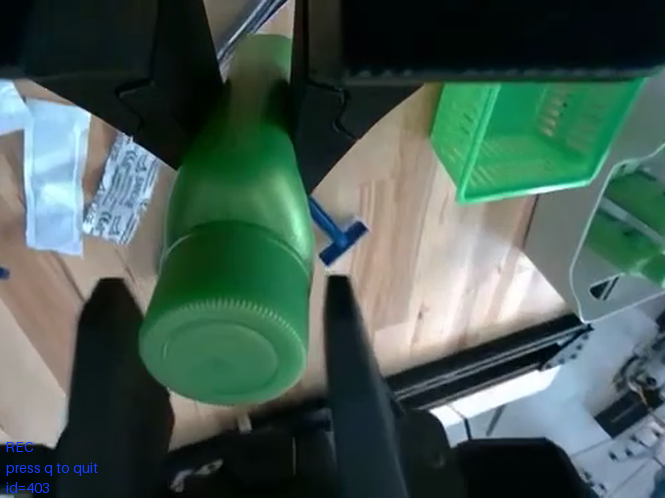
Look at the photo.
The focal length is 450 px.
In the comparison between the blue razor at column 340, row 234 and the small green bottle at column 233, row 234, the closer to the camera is the small green bottle.
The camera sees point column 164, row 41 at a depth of 6 centimeters.
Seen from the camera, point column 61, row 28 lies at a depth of 4 centimeters.
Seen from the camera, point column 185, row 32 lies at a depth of 7 centimeters.
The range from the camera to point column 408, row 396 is 53 centimeters.
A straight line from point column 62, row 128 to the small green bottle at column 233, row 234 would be 20 centimeters long.
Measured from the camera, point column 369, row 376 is 7 centimeters away.
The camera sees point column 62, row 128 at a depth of 21 centimeters.
